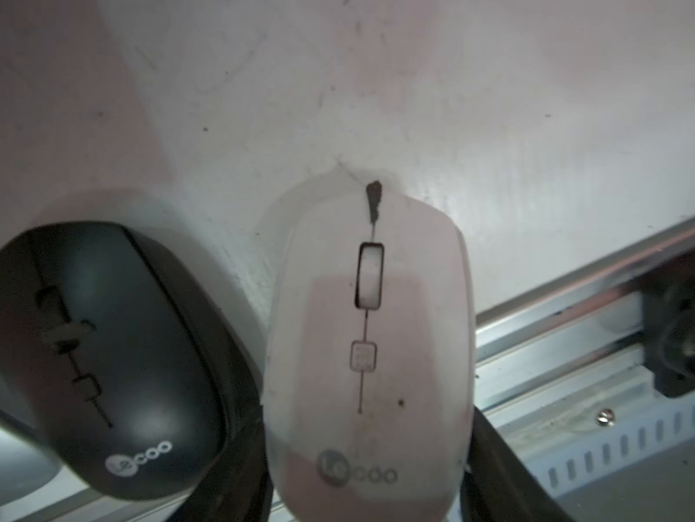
Query: how about the spot at (345,79), is it farther than 20 cm from the camera
Result: no
Query: how about the spot at (556,393), is it farther than 30 cm from the camera
Result: no
Query: how about the spot at (131,384), is it farther than 20 cm from the camera
Result: no
Query: how about the spot at (102,196), is it farther than 17 cm from the camera
Result: no
